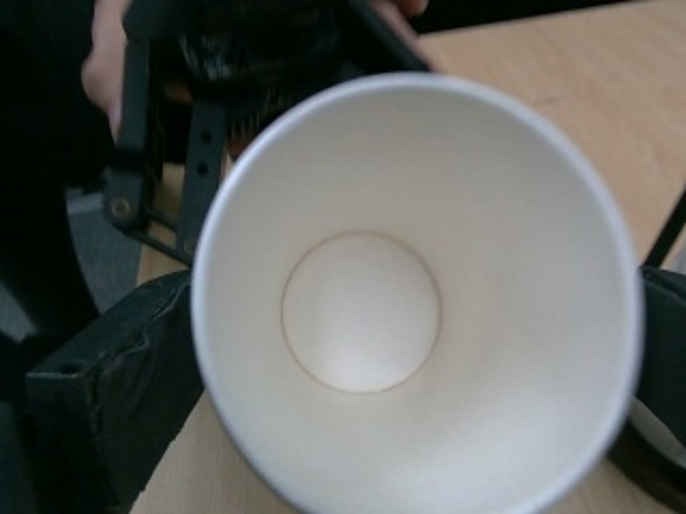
Which is closer: the point at column 239, row 54, the point at column 657, row 320? The point at column 657, row 320.
Camera distance of the point at column 131, row 228 in inches? Roughly is fine. 5 inches.
At what distance from the camera does the point at column 168, row 403 appear in inches? Roughly is fine. 3 inches.
Judging by depth only, is the point at column 78, row 320 nearer to the viewer than the point at column 676, row 307? (yes/no) No.
What distance separates the point at column 78, row 320 from the point at column 657, row 320 in inches? Roughly is fine. 21 inches.
What distance is there between the point at column 239, row 54 and the point at column 168, row 403 in inches? Roughly is fine. 4 inches.
Give me the depth of the point at column 43, row 258. (in inches) Roughly is fine. 17 inches.
need distance the point at column 131, row 228 to the point at column 676, row 307
(in inches) Roughly is fine. 5 inches.
